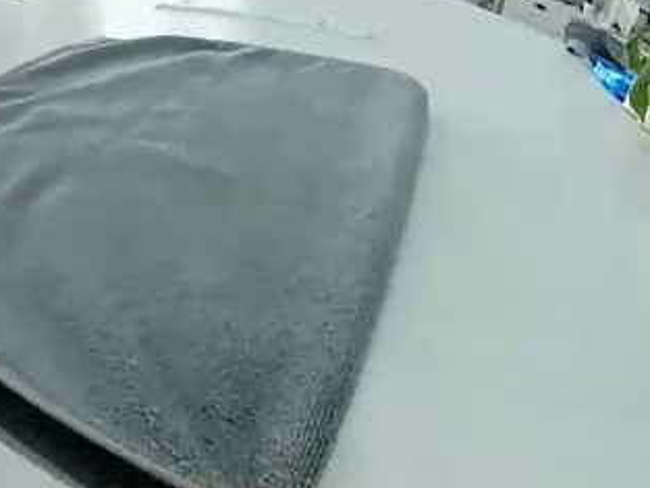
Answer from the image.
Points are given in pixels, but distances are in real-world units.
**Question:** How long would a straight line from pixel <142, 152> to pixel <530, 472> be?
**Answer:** around 248 mm

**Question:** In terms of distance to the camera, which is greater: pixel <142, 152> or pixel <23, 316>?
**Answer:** pixel <142, 152>

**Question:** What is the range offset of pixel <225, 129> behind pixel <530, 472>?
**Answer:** around 113 mm

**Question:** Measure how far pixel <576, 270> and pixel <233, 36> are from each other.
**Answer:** around 380 mm

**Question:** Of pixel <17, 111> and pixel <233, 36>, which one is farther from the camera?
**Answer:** pixel <233, 36>

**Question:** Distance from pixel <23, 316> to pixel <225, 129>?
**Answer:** around 161 mm

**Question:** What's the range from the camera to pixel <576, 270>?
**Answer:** around 237 mm

